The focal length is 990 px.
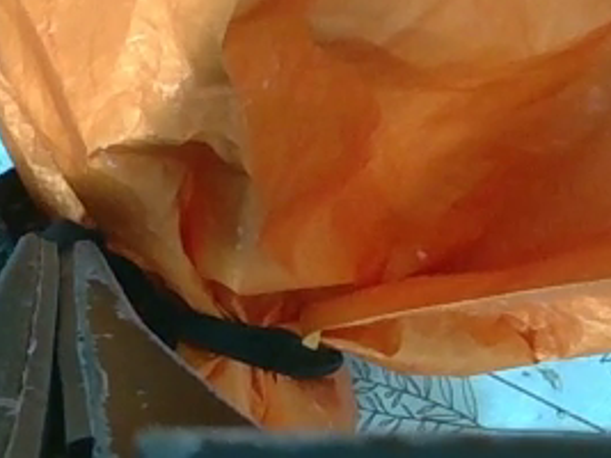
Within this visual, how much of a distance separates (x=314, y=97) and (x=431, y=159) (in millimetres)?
23

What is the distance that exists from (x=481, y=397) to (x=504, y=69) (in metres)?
0.090

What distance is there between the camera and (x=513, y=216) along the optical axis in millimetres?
164

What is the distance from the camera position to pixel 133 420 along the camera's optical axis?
8.1cm

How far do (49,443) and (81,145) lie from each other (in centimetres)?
6.9

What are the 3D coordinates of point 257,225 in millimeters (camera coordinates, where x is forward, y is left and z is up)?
(146, 7, 1)

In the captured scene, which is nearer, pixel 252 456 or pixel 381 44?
pixel 252 456

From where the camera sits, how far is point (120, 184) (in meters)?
0.138

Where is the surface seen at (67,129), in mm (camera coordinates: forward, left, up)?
(141, 34, 14)

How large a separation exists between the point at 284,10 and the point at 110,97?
1.08 inches

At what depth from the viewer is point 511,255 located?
6.51 inches

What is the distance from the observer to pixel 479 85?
15.3 cm

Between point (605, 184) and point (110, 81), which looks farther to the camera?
point (605, 184)

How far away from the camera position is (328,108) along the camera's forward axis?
14.8 cm

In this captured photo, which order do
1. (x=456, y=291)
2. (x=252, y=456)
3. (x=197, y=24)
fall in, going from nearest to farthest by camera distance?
(x=252, y=456), (x=197, y=24), (x=456, y=291)

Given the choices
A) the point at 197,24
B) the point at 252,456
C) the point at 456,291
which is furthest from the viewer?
the point at 456,291

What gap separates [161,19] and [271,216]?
0.033 metres

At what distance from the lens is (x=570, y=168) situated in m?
0.161

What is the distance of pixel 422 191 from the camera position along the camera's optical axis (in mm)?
161

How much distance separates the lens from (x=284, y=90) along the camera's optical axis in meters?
0.143

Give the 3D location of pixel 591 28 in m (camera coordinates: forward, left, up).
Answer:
(0.153, -0.040, 0.029)

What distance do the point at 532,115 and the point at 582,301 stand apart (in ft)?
0.091
